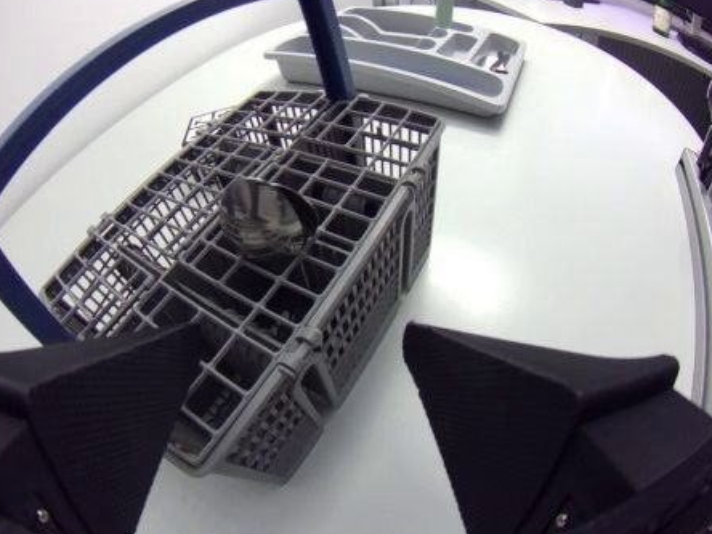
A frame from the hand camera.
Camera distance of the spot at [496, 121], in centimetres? 40.0 centimetres
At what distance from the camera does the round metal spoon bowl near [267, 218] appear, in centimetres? 13.8 centimetres
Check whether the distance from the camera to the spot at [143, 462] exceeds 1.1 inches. yes
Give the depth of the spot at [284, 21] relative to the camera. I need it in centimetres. 81.4 centimetres
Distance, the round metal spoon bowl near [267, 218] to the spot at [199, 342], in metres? 0.058 metres
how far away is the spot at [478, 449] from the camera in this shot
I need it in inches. 2.8 inches
